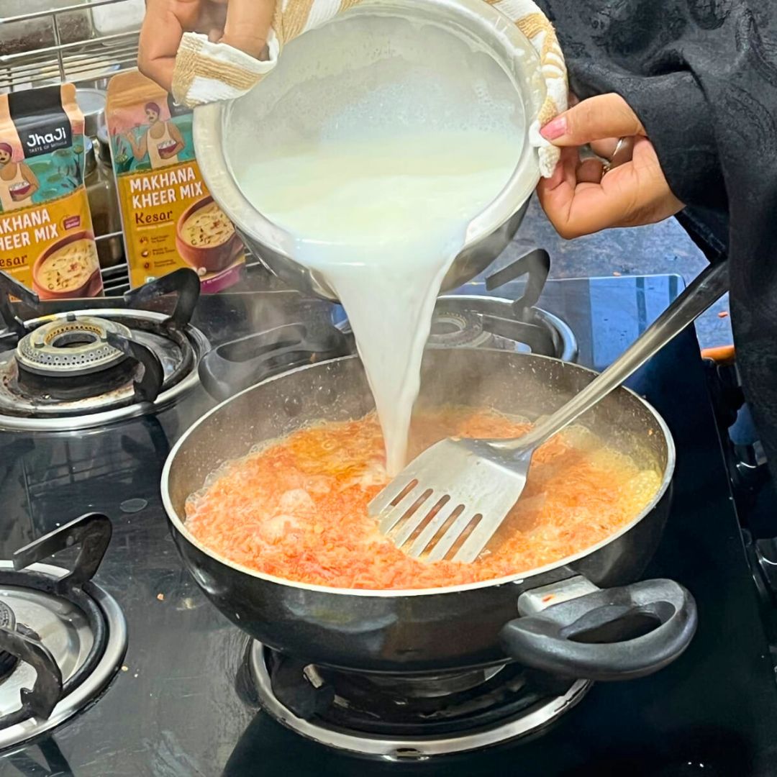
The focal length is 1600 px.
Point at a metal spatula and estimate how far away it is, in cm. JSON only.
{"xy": [503, 464], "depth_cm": 85.9}
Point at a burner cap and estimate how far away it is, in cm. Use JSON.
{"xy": [70, 347], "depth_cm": 107.4}
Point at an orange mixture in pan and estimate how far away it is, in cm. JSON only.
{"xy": [346, 470], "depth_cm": 92.0}
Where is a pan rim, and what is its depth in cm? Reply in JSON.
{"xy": [409, 593], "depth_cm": 70.0}
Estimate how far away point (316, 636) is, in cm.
71.8
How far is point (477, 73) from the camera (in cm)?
87.8
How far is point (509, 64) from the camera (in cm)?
85.6
